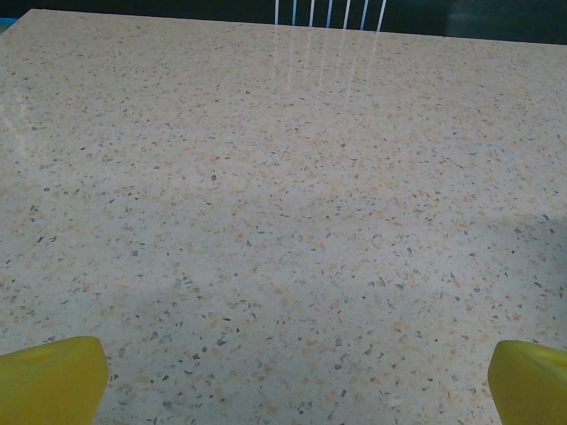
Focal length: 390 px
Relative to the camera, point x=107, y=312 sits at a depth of 7.2 inches.
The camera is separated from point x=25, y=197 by 9.0 inches.
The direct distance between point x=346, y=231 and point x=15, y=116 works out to 9.9 inches.
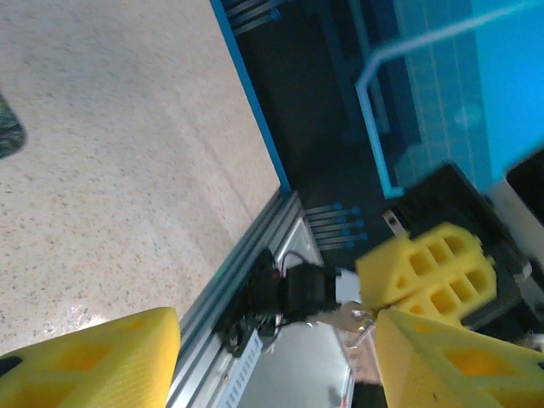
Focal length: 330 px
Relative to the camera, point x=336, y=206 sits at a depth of 30.8 inches.
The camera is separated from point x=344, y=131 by 27.3 inches.
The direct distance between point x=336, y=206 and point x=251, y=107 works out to 11.9 inches.
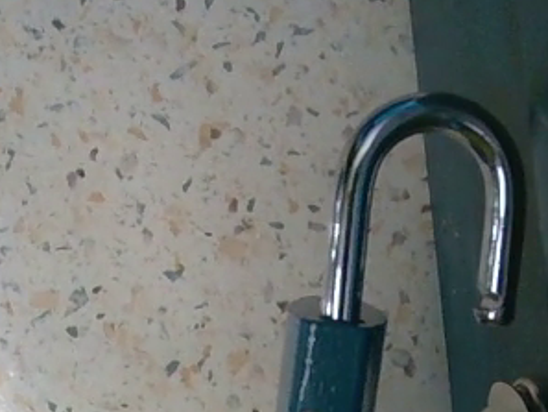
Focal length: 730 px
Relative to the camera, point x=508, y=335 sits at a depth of 3.6 inches.
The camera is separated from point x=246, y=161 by 5.1 inches.
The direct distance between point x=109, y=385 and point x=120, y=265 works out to 0.9 inches.
